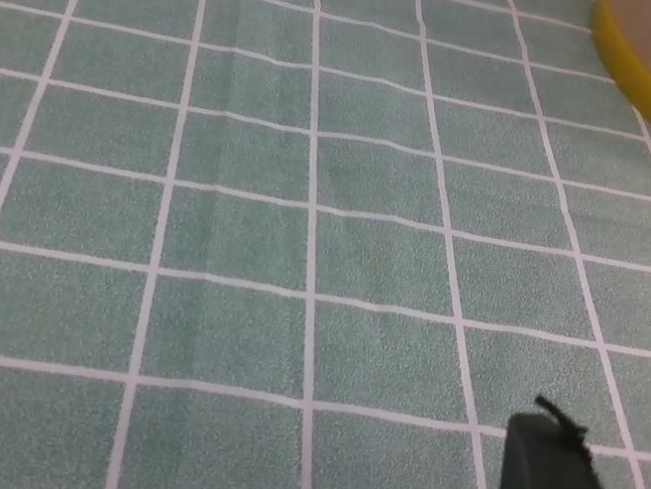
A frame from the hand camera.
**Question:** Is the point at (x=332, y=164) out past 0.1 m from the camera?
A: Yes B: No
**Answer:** A

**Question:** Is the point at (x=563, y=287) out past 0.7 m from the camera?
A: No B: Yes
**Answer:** A

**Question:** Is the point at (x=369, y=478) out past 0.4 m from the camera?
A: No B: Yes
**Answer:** A

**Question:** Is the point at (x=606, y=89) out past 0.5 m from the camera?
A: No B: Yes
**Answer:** A

